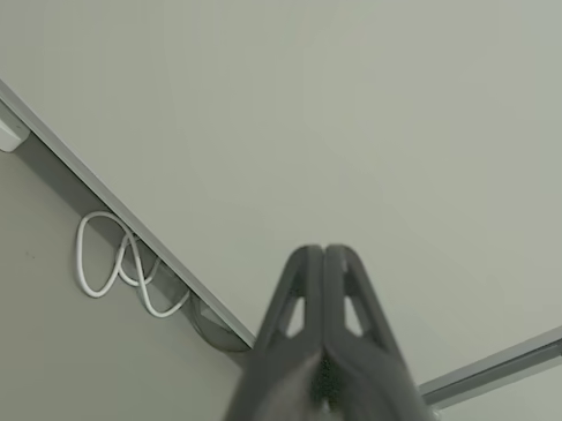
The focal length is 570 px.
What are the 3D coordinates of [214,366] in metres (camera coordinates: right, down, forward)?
(-0.106, 0.253, 0.925)

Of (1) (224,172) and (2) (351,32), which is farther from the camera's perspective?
(1) (224,172)

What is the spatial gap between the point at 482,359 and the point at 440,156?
375 millimetres

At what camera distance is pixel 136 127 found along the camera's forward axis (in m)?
0.757

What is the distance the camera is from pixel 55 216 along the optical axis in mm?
817

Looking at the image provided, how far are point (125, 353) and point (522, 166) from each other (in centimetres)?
59.0

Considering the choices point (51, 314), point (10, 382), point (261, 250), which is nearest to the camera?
point (10, 382)

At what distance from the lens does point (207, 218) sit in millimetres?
816

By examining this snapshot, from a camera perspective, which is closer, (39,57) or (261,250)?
(39,57)

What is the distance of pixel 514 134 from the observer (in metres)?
0.691

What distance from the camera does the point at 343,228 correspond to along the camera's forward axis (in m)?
0.792

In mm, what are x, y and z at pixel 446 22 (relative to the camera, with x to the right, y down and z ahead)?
(191, -217, 638)

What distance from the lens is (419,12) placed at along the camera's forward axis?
0.636 metres

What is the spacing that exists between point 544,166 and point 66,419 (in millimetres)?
663

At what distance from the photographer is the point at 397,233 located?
2.584ft

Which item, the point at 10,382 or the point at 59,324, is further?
the point at 59,324

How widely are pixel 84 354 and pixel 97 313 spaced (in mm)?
70

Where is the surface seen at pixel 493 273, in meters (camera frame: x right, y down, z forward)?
(0.313, 0.093, 0.801)

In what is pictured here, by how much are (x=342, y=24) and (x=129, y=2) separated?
0.812ft

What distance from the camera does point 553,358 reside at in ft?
2.857

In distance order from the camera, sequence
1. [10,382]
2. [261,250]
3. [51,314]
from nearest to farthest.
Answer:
[10,382], [51,314], [261,250]

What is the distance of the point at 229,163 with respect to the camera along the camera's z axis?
767mm

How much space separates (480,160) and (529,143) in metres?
0.064
